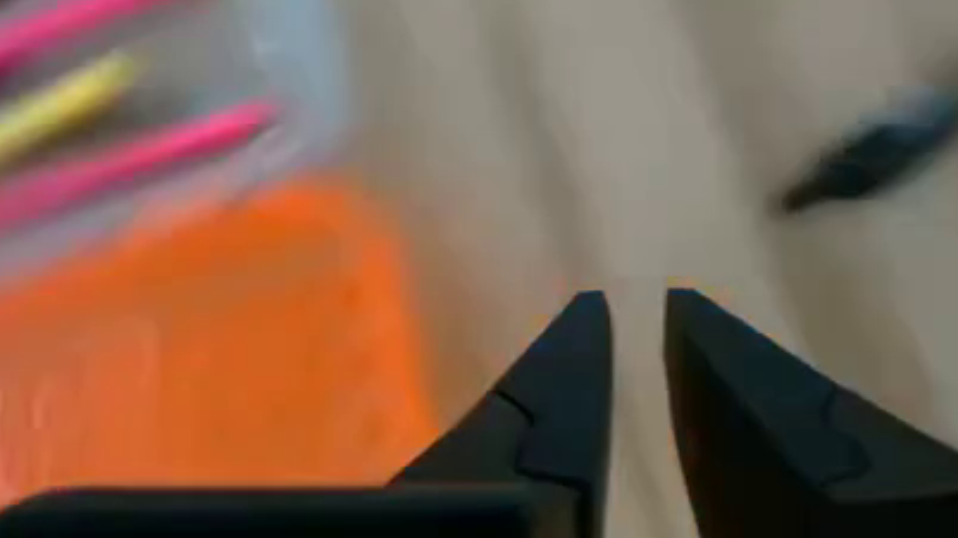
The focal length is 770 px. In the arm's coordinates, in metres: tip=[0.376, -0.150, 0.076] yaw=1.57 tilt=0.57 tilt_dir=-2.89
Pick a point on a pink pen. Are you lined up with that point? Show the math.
Pink pen: at (32, 196)
Spot straight below the gripper: (655, 321)
Gap right in the picture ≈ -0.178 m
Gap up in the picture ≈ 0.036 m
Picture right, in the arm's axes = (cos(yaw), sin(yaw)) = (cos(1.57), sin(1.57)) = (0.001, 1.000)
Picture up, in the arm's axes = (-sin(yaw), cos(yaw)) = (-1.000, 0.001)
Move = gap right × picture right + gap up × picture up = -0.178 × (0.001, 1.000) + 0.036 × (-1.000, 0.001) = (-0.036, -0.178) m
New position = tip + move = (0.376, -0.150) + (-0.036, -0.178) = (0.340, -0.328) m
Length of the move = √((-0.036)² + (-0.178)²) = 0.182 m
Lined up (within 0.02 m)? 0.182 ≥ 0.02, so no
